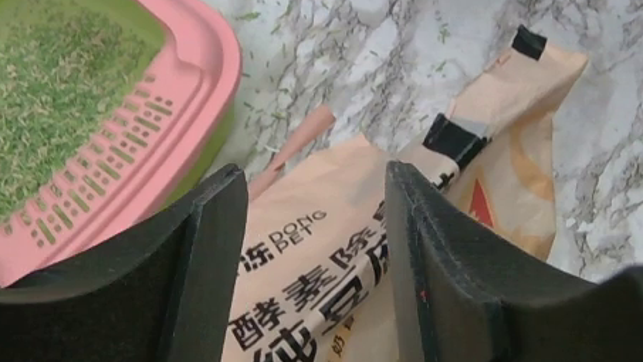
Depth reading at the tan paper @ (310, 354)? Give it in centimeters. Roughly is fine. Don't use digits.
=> twenty-two centimetres
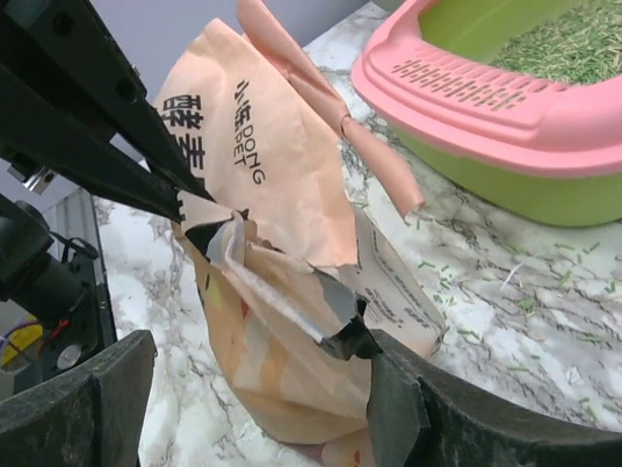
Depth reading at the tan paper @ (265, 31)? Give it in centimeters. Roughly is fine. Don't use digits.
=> twenty-four centimetres
